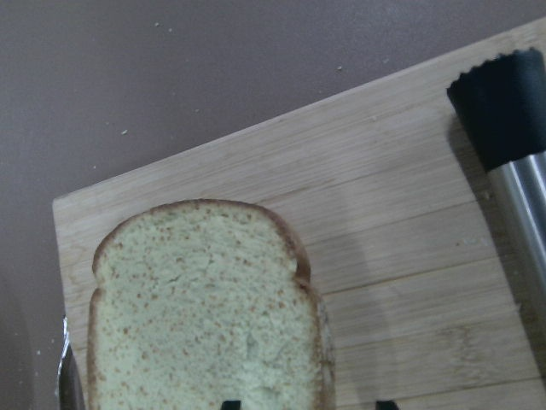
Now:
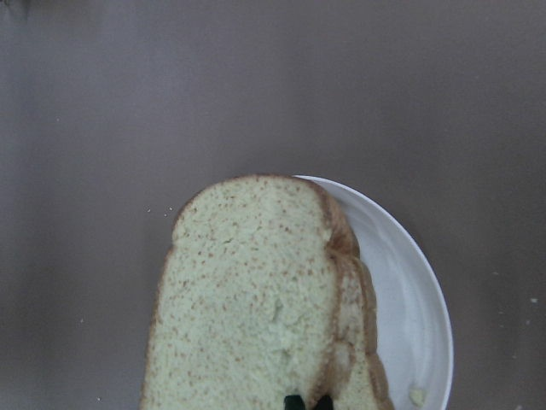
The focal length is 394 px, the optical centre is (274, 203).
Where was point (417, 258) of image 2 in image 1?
out of view
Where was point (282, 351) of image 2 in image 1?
moved
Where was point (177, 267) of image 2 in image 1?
moved
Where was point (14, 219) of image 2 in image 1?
out of view
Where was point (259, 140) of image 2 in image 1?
out of view
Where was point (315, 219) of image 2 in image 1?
moved
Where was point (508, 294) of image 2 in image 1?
[25, 349]
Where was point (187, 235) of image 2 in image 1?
moved
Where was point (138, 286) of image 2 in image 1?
out of view
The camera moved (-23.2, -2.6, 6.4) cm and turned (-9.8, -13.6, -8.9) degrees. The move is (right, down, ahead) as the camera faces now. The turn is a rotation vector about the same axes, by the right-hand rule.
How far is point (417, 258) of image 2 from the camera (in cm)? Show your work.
Match in image 1: out of view, so can't triangulate
Estimated depth ~ 22.6 cm
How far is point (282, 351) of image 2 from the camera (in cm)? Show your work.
Match in image 1: it moved, so can't triangulate
Estimated depth ~ 14.5 cm
